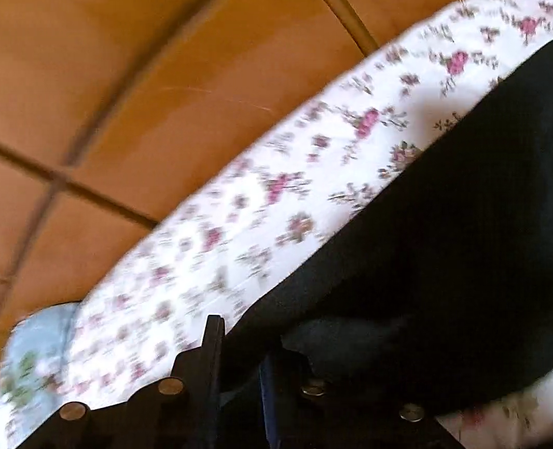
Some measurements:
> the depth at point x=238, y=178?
34.3 centimetres
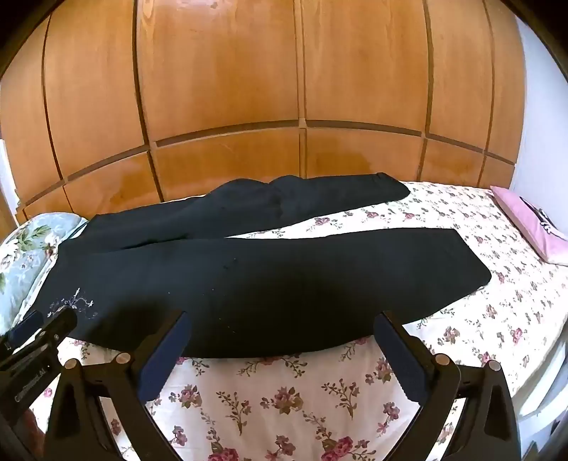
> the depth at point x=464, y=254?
26.7 centimetres
